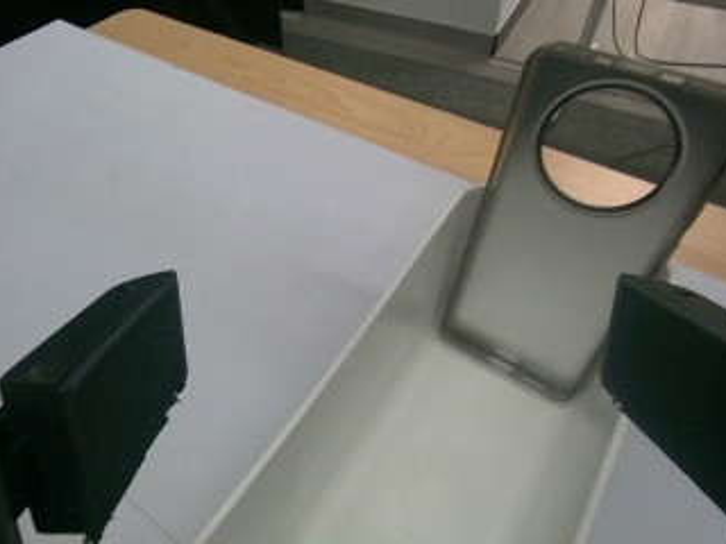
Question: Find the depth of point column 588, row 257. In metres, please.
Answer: 0.224m

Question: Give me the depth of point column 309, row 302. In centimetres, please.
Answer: 31.3cm

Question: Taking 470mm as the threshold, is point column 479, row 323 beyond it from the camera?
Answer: No

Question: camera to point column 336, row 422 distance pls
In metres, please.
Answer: 0.210m

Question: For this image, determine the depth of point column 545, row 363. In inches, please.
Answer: 10.4in

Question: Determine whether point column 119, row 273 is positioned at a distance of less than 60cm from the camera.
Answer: Yes

